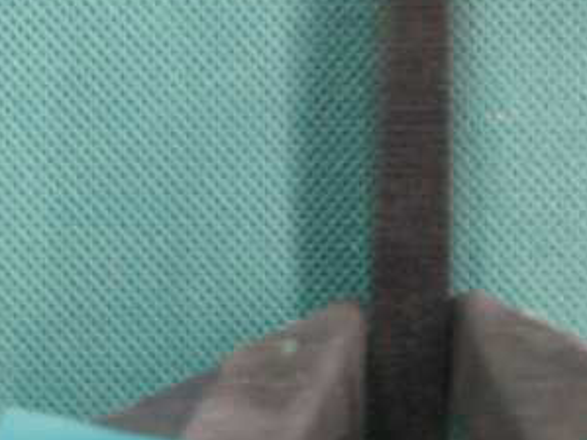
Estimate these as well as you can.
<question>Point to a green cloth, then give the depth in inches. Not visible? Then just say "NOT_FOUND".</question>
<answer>(20,75), 5.8 in</answer>
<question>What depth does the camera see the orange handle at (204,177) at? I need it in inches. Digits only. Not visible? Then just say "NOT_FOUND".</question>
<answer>NOT_FOUND</answer>
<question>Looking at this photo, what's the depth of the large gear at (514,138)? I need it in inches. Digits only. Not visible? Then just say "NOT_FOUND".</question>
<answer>NOT_FOUND</answer>
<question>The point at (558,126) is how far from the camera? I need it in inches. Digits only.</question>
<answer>5.7</answer>
